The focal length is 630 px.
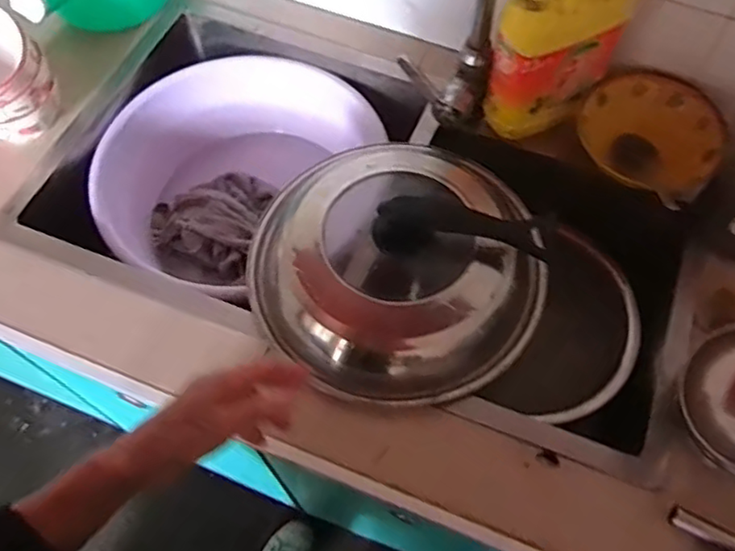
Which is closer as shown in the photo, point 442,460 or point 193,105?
point 442,460

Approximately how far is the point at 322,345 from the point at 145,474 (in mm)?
319

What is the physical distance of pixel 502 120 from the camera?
73.5 centimetres

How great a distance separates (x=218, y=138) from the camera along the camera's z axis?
0.917m

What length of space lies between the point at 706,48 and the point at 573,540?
1.920 feet

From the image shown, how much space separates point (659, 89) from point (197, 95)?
0.607 metres

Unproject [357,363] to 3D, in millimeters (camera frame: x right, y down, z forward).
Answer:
(-10, 93, 665)

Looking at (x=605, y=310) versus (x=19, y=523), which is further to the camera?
(x=605, y=310)

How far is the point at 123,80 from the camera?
0.835 m

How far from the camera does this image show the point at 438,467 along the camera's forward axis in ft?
2.035

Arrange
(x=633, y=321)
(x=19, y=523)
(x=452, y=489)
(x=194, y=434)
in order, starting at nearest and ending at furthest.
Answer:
1. (x=19, y=523)
2. (x=194, y=434)
3. (x=452, y=489)
4. (x=633, y=321)

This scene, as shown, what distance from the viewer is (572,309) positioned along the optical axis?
741 mm

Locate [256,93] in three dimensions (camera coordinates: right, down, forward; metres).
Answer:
(-0.157, -0.258, 0.904)

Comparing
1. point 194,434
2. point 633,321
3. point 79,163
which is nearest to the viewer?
point 194,434

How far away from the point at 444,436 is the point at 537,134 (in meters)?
0.378

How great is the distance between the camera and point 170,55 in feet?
2.869

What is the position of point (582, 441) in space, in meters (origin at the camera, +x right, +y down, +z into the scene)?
(0.217, 0.168, 0.623)

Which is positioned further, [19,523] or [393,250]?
[393,250]

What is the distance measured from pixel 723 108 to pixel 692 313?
0.301 m

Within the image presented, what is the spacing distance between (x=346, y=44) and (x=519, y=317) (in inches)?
17.41

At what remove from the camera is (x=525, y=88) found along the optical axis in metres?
0.697

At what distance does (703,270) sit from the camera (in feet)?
2.269

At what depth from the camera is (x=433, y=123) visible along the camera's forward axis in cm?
79.9
